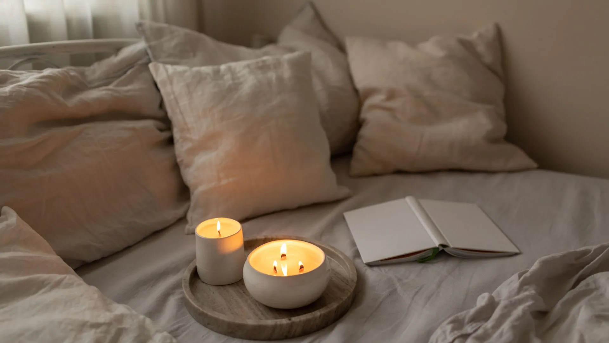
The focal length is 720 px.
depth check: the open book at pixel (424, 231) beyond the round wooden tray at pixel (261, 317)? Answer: yes
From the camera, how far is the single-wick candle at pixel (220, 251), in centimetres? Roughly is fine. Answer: 117
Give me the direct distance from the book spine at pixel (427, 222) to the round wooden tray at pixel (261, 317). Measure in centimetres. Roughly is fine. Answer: 41
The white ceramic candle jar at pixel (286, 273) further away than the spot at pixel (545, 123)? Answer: no
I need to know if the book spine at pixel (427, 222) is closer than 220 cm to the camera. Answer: yes
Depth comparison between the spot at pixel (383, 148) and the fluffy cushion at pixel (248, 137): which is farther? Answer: spot at pixel (383, 148)
